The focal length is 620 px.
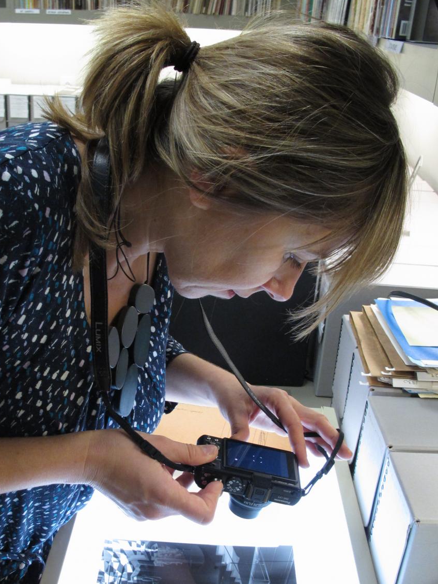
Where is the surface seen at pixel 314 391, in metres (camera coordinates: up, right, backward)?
(-0.27, 0.26, -1.71)

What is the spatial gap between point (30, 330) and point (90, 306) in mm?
99

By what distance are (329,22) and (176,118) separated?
0.21 m

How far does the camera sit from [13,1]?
2946mm

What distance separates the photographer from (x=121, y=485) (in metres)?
0.72

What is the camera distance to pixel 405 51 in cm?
167

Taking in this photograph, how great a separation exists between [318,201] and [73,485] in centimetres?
50

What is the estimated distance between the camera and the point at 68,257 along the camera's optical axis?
69 cm

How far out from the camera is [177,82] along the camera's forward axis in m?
0.75

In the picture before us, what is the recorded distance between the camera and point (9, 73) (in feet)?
11.4

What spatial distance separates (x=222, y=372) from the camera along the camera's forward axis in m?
1.09

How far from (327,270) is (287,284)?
0.07m

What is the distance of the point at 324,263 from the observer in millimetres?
834

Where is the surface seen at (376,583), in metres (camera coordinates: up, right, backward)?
(-0.41, 0.22, -0.85)

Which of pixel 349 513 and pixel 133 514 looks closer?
pixel 133 514

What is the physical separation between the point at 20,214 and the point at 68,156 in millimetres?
123

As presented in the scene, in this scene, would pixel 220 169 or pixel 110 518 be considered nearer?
pixel 220 169

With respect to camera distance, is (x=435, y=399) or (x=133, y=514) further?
(x=435, y=399)

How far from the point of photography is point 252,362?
188 centimetres

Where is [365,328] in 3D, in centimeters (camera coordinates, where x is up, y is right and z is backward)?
(-7, 27, -118)

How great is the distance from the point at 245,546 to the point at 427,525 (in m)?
0.31
